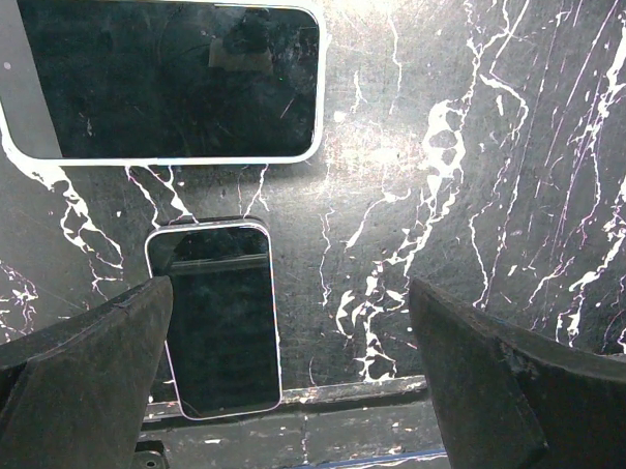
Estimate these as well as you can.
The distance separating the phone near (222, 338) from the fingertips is 0.127 metres.
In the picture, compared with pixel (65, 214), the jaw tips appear lower.
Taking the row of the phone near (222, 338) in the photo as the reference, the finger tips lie above it.
